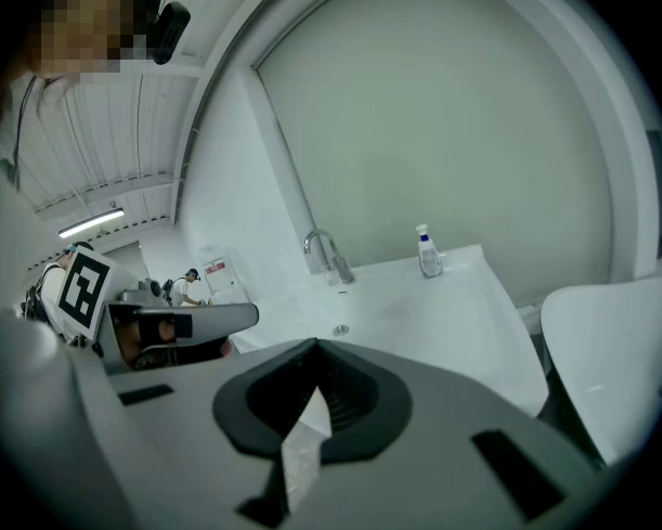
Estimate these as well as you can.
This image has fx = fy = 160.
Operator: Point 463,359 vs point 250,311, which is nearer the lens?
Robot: Point 250,311
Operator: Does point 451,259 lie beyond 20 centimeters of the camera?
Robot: Yes
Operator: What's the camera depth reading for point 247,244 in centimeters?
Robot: Approximately 118.6 centimeters
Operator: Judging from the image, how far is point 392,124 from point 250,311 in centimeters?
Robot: Approximately 82.9 centimeters
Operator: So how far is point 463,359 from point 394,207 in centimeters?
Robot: Approximately 64.3 centimeters
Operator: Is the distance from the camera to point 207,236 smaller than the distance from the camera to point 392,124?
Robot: No
